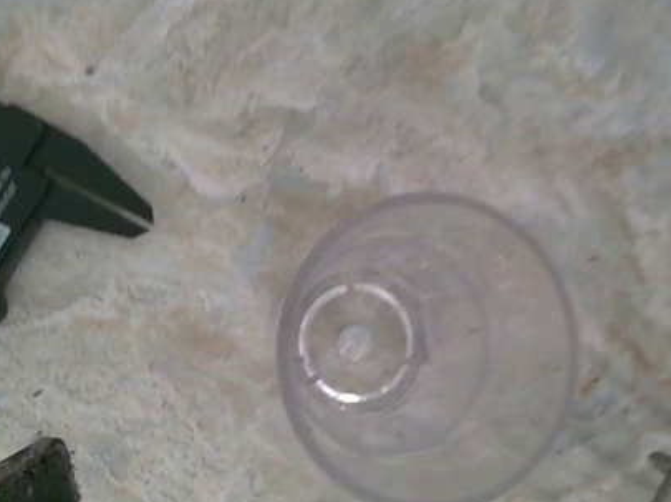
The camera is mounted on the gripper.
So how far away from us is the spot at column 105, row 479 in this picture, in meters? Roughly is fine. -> 0.23 m
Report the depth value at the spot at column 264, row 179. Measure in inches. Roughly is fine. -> 10 in
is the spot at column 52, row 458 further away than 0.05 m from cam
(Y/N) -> Y
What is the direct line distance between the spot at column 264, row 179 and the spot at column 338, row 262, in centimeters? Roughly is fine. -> 4 cm
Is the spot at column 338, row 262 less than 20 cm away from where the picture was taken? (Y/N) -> N
